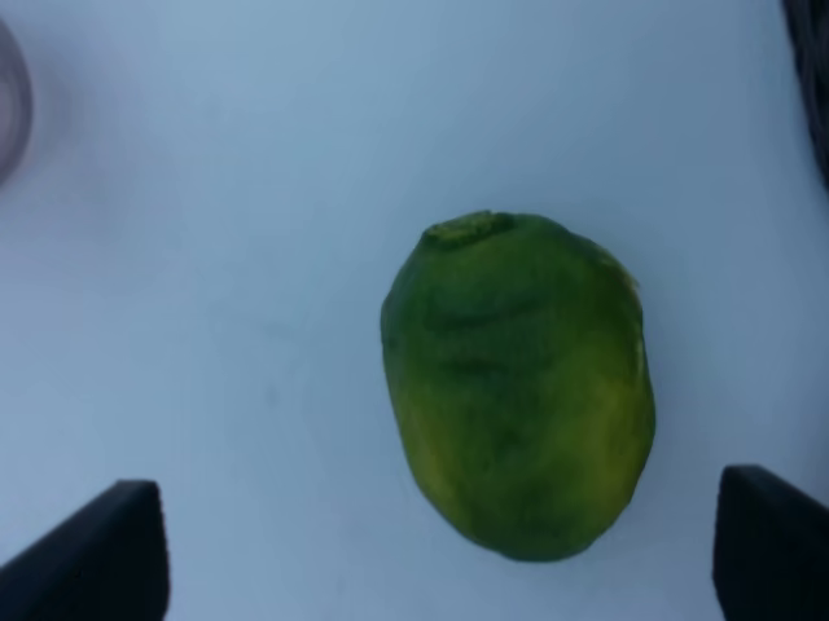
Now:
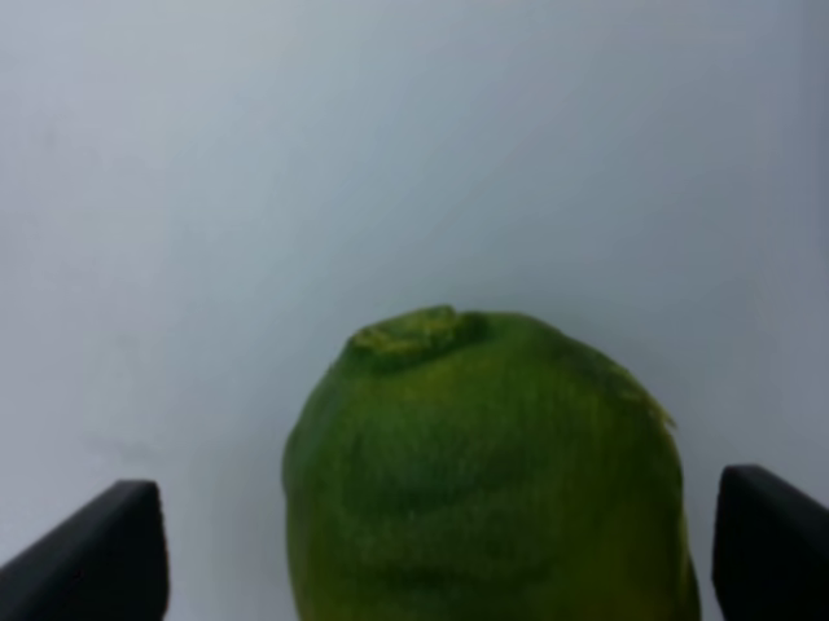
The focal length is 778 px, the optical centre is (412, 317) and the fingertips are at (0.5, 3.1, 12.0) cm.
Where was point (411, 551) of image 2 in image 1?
[466, 350]
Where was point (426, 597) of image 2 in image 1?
[476, 379]
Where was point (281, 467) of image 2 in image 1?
[380, 321]
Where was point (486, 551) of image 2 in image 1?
[512, 350]
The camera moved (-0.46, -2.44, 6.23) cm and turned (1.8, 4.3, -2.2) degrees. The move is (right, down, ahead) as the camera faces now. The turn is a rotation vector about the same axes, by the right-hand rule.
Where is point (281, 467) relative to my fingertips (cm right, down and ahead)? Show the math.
In image 1: (380, 321)
Lens distortion: small
Corrected for the turn = (380, 321) rotated by (-1.8, -4.3, 2.2) degrees = (321, 343)
Parallax in y = 343 − 467 = -124 px
Pixels from centre = 343 − 317 = 26 px
Depth = (focal length × move down − pixels from centre × move ahead) ÷ parallax = (778 × (-2.44) − 26 × 6.23) ÷ (-124) = (-1898.32 − 161.98) ÷ (-124) = -2060.3 ÷ (-124) = 16.6 cm
Right of the camera = (x − centre x) × depth ÷ focal length = (281 − 412) × 16.6 ÷ 778 = -2.8 cm
Down from the camera = (y − centre y) × depth ÷ focal length = (467 − 317) × 16.6 ÷ 778 = 3.2 cm
Offset = (right, down, depth) − fingertips = (-2.8, 3.2, 16.6) − (0.5, 3.1, 12.0) = (-3.3, 0.1, 4.6) cm
If I closed now, would that point be between the fingertips? no
